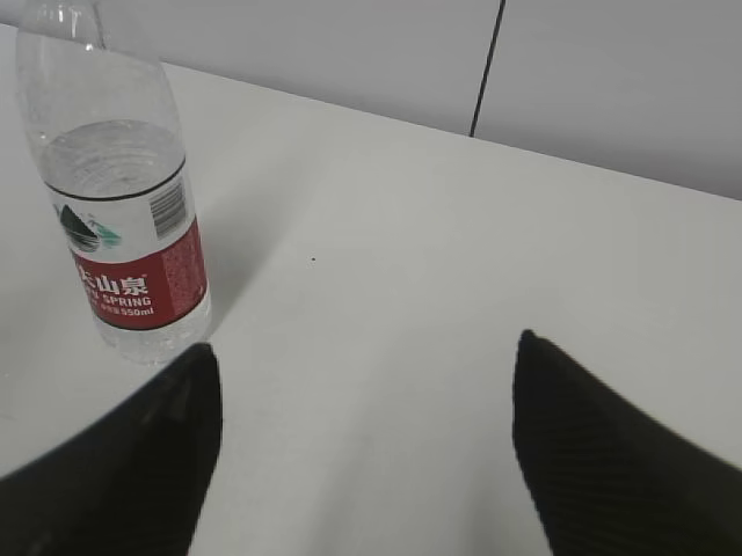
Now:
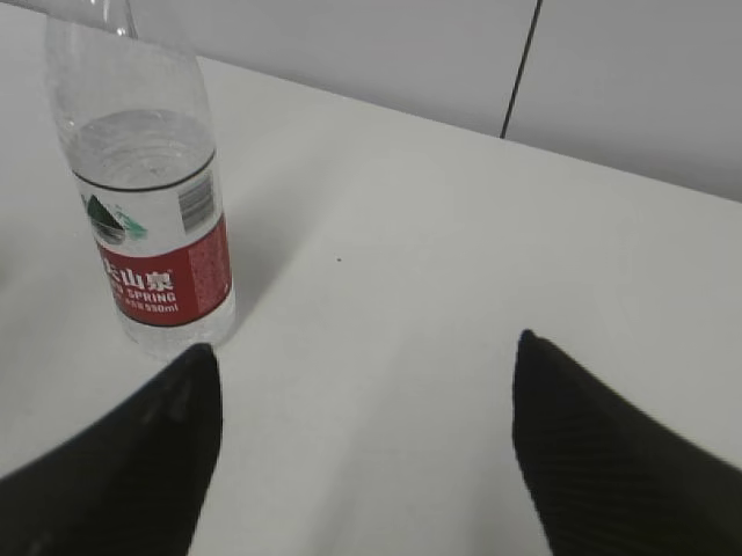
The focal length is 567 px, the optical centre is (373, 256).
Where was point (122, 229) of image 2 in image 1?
[95, 237]
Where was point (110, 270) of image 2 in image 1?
[85, 277]
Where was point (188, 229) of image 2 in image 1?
[161, 235]
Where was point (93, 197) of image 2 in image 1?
[66, 207]
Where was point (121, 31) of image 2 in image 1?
[89, 47]
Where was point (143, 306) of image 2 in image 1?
[119, 311]
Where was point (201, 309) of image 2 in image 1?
[176, 312]
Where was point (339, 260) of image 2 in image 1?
[312, 260]
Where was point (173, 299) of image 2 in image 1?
[148, 303]
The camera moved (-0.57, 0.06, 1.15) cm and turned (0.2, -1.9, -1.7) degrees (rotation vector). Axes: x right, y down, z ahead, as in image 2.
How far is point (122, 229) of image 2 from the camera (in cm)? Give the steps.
In image 1: (95, 237)
Lens distortion: small
With the camera's turn undone = (95, 237) rotated by (-0.2, 1.9, 1.7) degrees = (119, 231)
Disparity in x = 119 - 122 = -3 px, too small to triangulate
Estimated depth ~ 25.5 cm
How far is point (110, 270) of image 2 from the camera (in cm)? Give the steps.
In image 1: (85, 277)
Lens distortion: small
With the camera's turn undone = (85, 277) rotated by (-0.2, 1.9, 1.7) degrees = (108, 270)
Disparity in x = 108 - 110 = -2 px, too small to triangulate
Estimated depth ~ 28.1 cm
